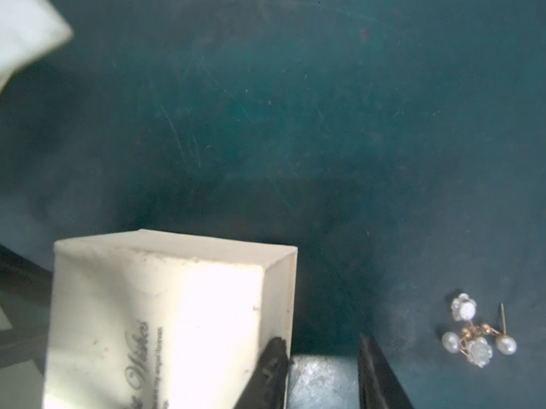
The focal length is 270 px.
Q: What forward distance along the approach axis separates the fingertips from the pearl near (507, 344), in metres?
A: around 0.021 m
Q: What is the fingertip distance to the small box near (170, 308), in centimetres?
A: around 5.0 cm
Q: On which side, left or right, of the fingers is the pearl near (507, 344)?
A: right
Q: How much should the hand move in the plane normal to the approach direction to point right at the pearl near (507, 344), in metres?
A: right 0.088 m; down 0.021 m
